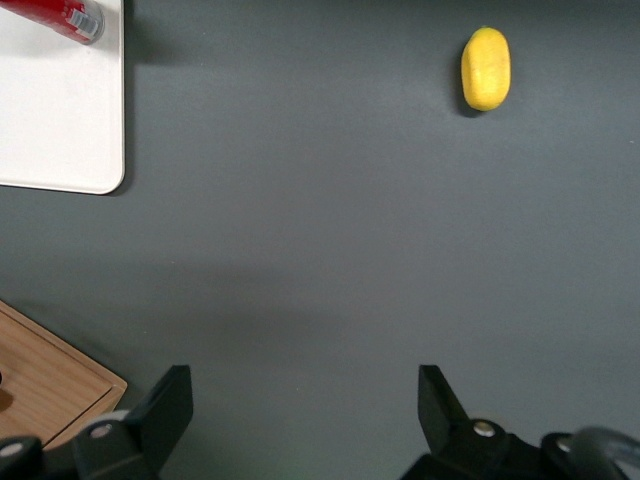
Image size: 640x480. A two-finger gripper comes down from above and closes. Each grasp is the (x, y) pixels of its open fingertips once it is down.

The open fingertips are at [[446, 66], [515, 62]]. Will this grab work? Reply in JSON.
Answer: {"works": true}

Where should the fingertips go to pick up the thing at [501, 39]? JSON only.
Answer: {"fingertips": [[445, 80], [517, 65]]}

